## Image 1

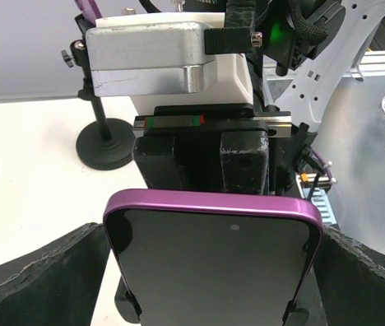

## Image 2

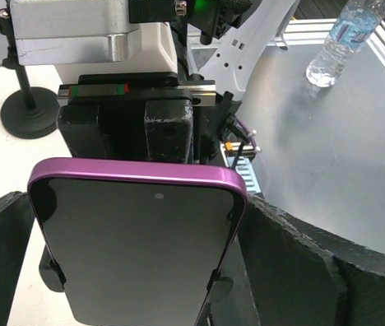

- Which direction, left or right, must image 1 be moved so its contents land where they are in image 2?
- Left
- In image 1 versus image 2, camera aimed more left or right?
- Left
